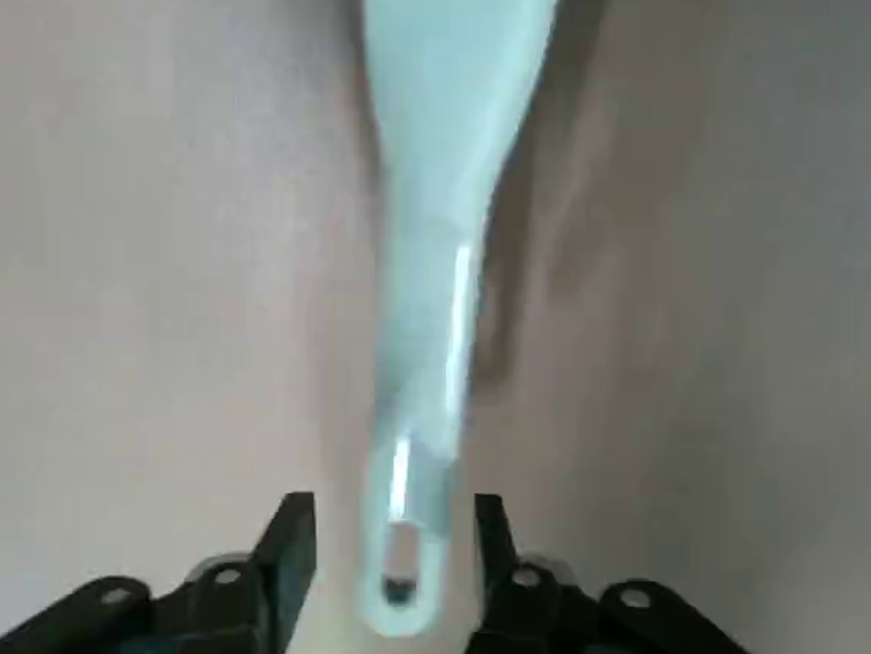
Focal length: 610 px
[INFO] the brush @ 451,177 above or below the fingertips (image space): Above
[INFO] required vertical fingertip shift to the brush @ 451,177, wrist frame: Up: 0.085 metres
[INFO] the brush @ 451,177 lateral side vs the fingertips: Right
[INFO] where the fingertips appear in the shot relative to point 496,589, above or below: Above
